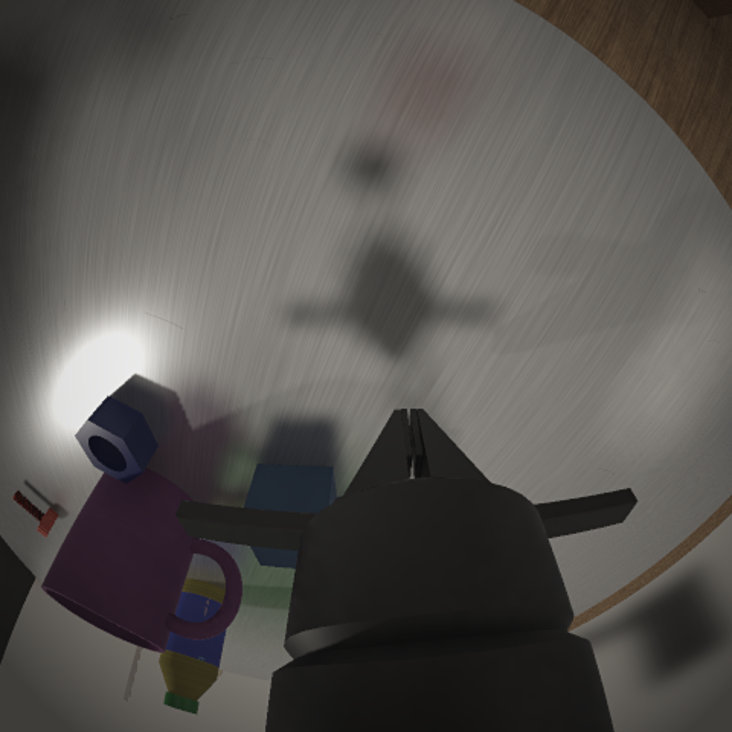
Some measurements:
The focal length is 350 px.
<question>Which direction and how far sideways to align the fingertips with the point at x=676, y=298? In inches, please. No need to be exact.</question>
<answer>Right by 5 in.</answer>
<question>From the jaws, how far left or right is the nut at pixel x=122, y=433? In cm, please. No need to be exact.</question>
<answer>Left by 13 cm.</answer>
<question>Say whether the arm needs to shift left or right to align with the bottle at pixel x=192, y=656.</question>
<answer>Left.</answer>
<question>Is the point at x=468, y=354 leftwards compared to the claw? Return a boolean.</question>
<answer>False</answer>
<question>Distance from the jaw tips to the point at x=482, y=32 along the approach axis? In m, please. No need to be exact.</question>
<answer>Approximately 0.02 m.</answer>
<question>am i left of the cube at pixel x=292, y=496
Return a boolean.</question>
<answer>False</answer>
